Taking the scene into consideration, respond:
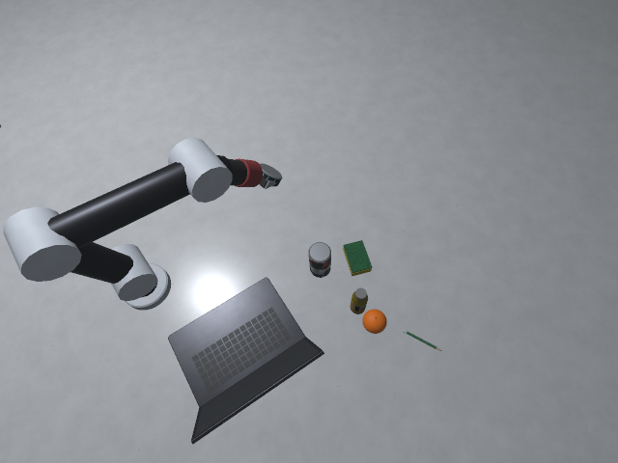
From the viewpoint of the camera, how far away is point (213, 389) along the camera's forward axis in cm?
100.7

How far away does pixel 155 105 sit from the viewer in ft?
5.106

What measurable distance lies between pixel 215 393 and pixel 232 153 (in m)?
0.840

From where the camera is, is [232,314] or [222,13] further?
[222,13]

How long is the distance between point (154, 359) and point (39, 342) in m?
0.357

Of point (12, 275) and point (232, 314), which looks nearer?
point (232, 314)

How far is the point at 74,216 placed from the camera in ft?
2.591

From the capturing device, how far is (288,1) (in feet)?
6.161

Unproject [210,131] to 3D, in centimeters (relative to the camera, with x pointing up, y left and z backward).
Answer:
(39.5, 38.8, -147.4)

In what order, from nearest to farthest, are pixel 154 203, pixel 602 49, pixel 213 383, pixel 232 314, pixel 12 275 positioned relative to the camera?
pixel 154 203 < pixel 213 383 < pixel 232 314 < pixel 12 275 < pixel 602 49

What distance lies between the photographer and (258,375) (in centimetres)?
96.0

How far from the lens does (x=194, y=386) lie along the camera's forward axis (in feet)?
3.320

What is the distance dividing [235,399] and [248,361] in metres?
0.161

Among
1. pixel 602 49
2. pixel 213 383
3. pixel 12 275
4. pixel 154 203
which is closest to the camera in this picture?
pixel 154 203

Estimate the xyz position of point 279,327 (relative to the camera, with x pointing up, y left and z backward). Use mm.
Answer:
(-278, 85, -1079)

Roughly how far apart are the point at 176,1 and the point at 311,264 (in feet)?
5.481

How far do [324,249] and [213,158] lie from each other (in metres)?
0.400

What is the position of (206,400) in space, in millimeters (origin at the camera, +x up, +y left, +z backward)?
(-452, 274, -994)

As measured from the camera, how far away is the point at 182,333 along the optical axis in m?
1.083

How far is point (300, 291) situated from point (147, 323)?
46.8 cm

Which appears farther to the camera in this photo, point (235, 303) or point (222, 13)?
point (222, 13)

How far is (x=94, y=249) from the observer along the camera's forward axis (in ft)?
2.905

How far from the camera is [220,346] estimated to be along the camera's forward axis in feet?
3.474
